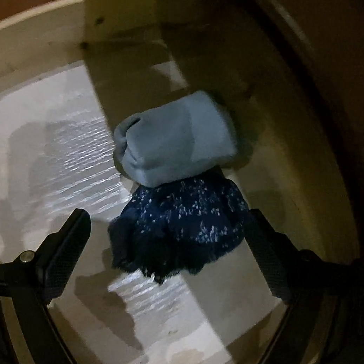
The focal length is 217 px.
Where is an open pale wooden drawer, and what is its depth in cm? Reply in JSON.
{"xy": [3, 54], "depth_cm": 11.5}
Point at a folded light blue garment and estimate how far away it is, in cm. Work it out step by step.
Position in the image: (175, 138)
Opposite edges: (162, 105), (188, 177)
Apparent size = √((188 - 162)² + (177 - 105)²) = 77 px
Real size ≈ 5.2 cm
Depth = focal length · real size / apparent size = 217 · 5.2 / 77 = 14.7 cm
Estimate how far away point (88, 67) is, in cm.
17.8
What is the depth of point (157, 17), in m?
0.171
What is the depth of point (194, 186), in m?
0.144
